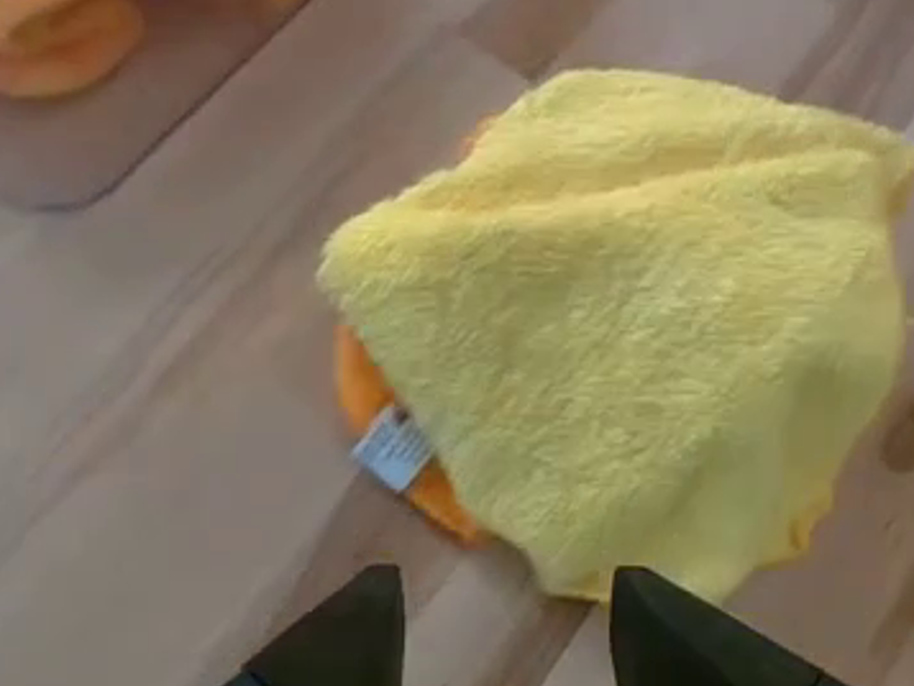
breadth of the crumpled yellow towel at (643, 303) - 170 millimetres
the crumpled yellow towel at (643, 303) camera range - 235 millimetres
